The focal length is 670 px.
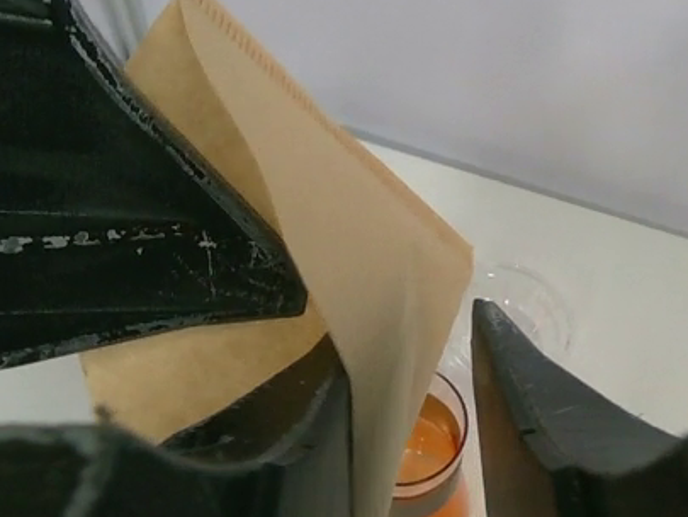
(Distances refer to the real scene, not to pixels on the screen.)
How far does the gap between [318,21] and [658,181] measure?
1.171 ft

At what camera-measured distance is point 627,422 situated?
7.9 centimetres

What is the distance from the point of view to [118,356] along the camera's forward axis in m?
0.16

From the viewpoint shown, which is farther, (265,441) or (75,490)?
(265,441)

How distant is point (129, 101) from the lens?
4.80 inches

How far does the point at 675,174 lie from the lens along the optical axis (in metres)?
0.56

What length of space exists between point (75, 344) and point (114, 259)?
0.058 feet

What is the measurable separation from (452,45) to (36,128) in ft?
1.71

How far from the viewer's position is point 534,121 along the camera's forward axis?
600mm

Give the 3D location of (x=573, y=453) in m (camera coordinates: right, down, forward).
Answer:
(0.024, 0.020, 0.067)

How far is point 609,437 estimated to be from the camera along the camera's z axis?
0.07m

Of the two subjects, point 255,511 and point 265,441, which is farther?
point 265,441

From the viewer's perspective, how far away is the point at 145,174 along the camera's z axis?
5.14 inches

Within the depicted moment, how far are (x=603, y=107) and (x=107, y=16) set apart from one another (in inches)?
21.49

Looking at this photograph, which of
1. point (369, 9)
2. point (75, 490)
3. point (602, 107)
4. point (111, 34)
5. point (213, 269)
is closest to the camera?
point (75, 490)

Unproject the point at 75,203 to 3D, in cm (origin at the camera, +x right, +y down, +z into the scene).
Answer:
(-4.9, -1.0, 12.7)

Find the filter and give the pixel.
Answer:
(320, 203)

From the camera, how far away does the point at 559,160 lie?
0.62 meters
